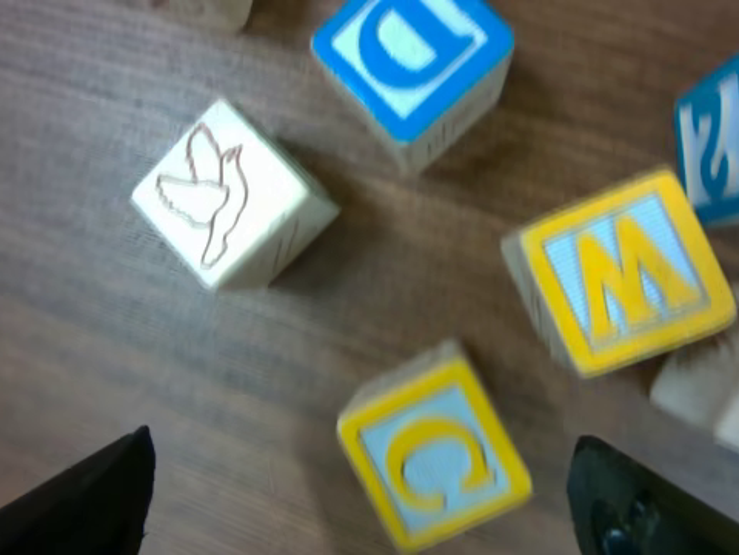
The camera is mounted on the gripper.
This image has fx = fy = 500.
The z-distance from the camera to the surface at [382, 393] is 10.3 centimetres.
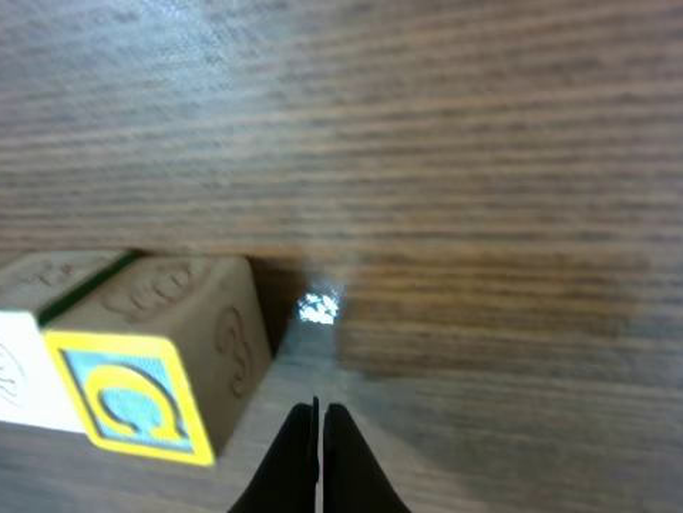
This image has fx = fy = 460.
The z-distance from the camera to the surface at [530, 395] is 9.5 centimetres.
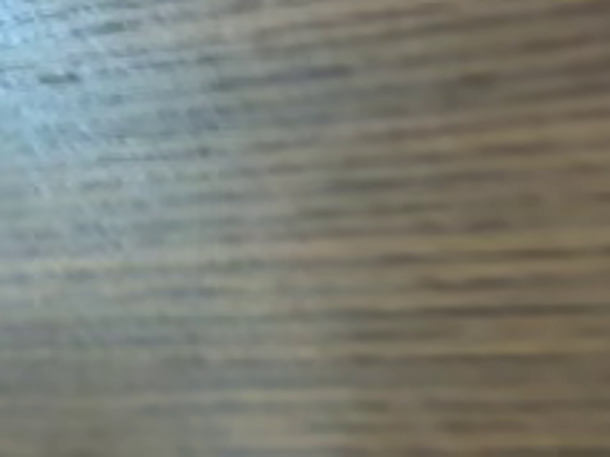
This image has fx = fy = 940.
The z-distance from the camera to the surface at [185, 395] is 10.5 centimetres.
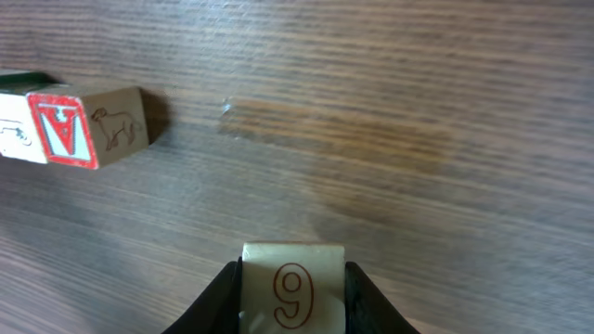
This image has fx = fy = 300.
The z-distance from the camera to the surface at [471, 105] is 9.9 centimetres.
